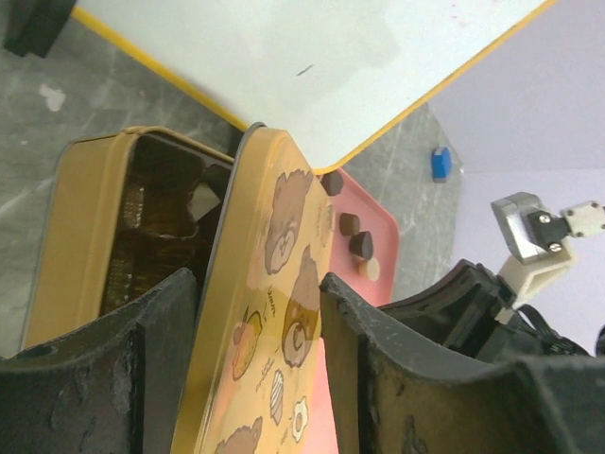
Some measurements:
- Which way is the pink tray @ (386, 236) from the gripper, left or right?
- It's right for the pink tray @ (386, 236).
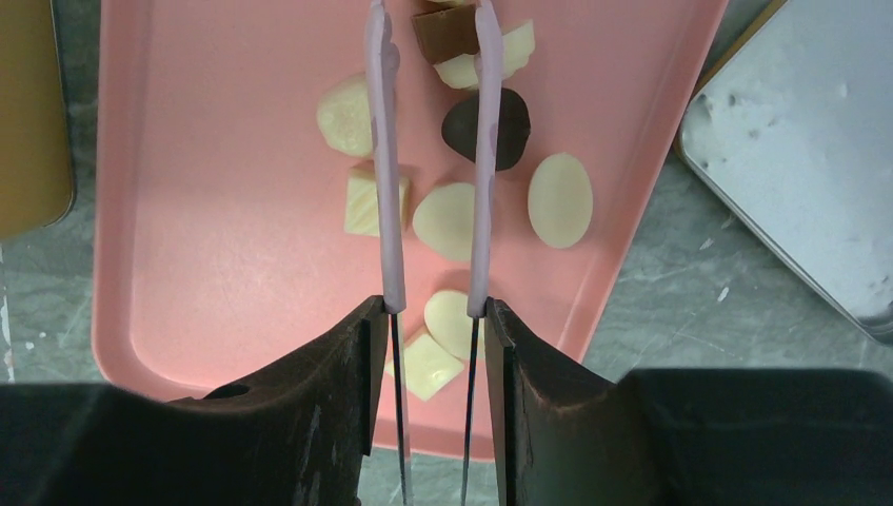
- Which way is the pink tray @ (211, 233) from the gripper, left or right?
- It's left for the pink tray.
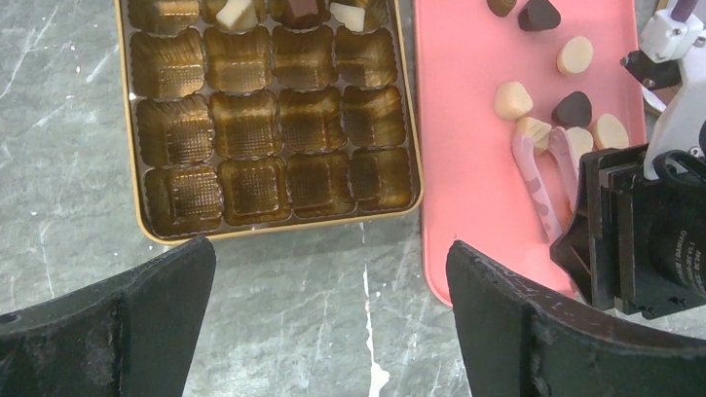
- Which way is the gold box @ (245, 126) from the gripper, left or right?
- It's left for the gold box @ (245, 126).
